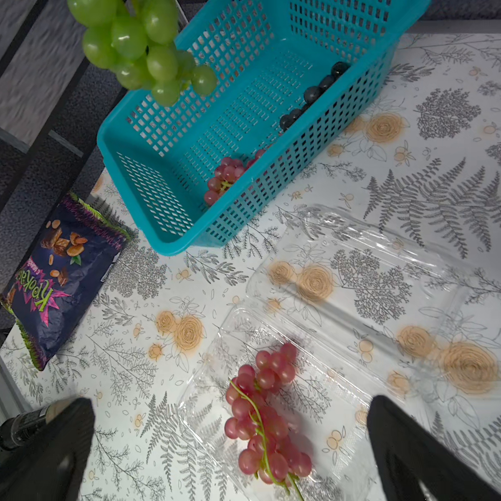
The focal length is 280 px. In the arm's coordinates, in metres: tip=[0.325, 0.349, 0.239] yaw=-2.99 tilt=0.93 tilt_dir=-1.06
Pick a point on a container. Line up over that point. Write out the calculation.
Container: pixel (355, 294)
Spot straight below the gripper: (323, 388)
Gap right in the image ≈ 0.042 m
Gap up in the image ≈ 0.086 m
Image right, in the arm's axes = (cos(yaw), sin(yaw)) = (cos(-2.99), sin(-2.99)) = (-0.989, -0.151)
Image up, in the arm's axes = (-sin(yaw), cos(yaw)) = (0.151, -0.989)
Move = gap right · image right + gap up · image up = 0.042 · (-0.989, -0.151) + 0.086 · (0.151, -0.989) = (-0.029, -0.091) m
Goal = tip + move = (0.325, 0.349) + (-0.029, -0.091) = (0.296, 0.258) m
Length of the move = √((-0.029)² + (-0.091)²) = 0.096 m
Lined up before moving (within 0.02 m)? 0.096 ≥ 0.02, so no
